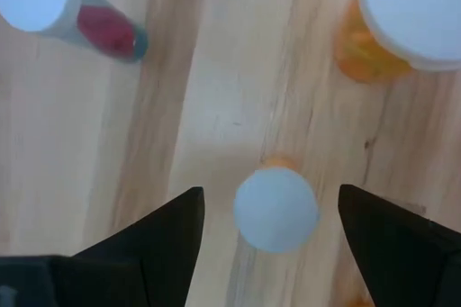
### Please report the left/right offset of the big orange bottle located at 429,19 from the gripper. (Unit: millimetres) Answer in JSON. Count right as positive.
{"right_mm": 39}

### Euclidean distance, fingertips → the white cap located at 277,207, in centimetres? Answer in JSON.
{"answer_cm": 1.8}

